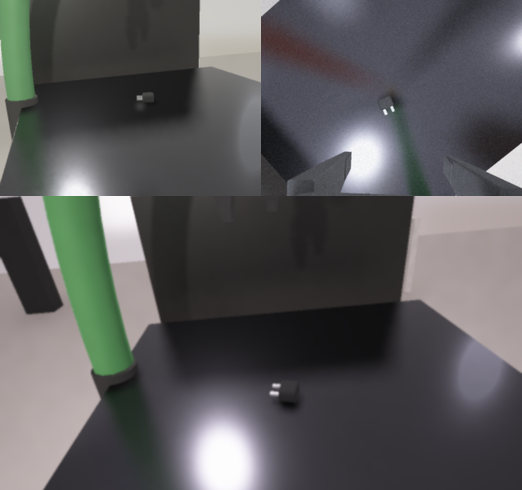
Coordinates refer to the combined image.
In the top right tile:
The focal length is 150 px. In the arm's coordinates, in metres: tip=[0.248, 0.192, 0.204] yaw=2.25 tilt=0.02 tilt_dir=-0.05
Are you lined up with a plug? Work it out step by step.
Plug: at (386, 103)
Where the gripper would land: (393, 112)
Offset right in the picture: about -0.021 m
Offset up in the picture: about 0.026 m
Picture right, in the arm's axes = (cos(yaw), sin(yaw)) = (cos(2.25), sin(2.25)) = (-0.628, 0.778)
Picture up, in the arm's axes = (-sin(yaw), cos(yaw)) = (-0.778, -0.628)
Move = offset right * picture right + offset up * picture up = -0.021 * (-0.628, 0.778) + 0.026 * (-0.778, -0.628) = (-0.007, -0.033) m
Target = tip + move = (0.248, 0.192) + (-0.007, -0.033) = (0.241, 0.159) m
Distance to move = sqrt((-0.007)^2 + (-0.033)^2) = 0.034 m
Lined up (within 0.02 m)? 0.034 >= 0.02, so no
